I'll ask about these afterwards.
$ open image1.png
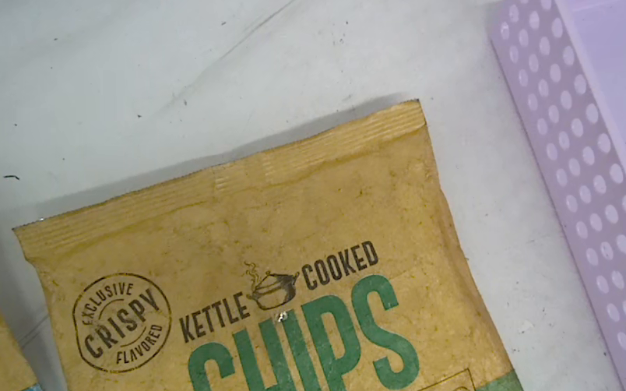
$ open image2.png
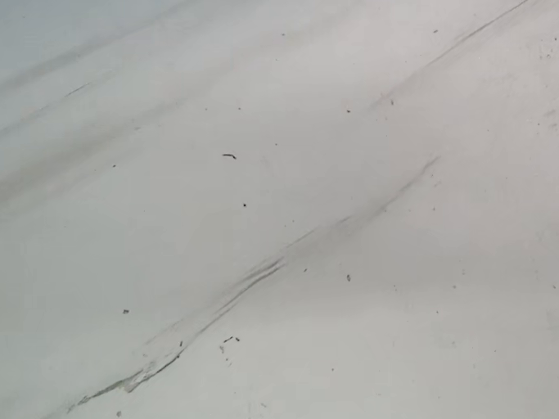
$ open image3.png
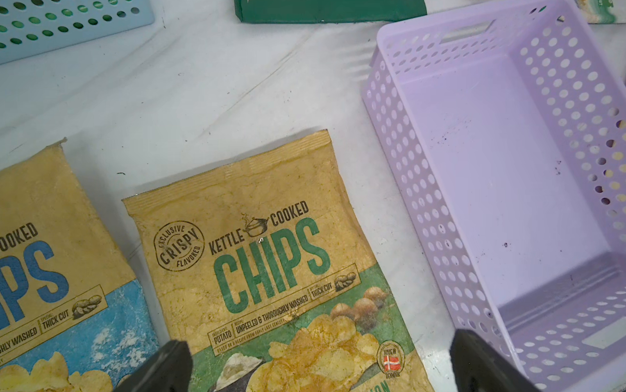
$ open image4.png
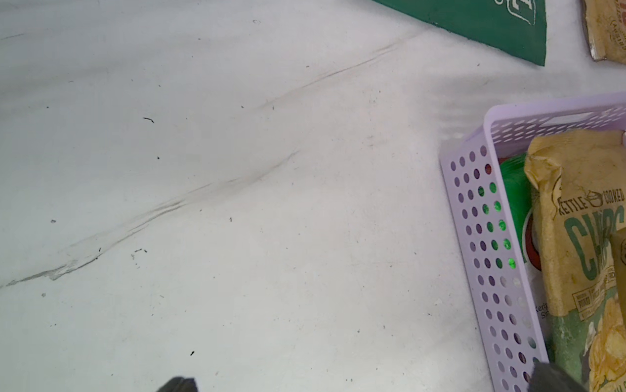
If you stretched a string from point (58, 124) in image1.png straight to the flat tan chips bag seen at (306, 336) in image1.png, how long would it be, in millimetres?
173 millimetres.
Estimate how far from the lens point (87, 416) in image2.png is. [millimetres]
309 millimetres.
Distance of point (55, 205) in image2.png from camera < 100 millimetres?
No.
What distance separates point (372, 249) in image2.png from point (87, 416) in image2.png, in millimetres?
160 millimetres.
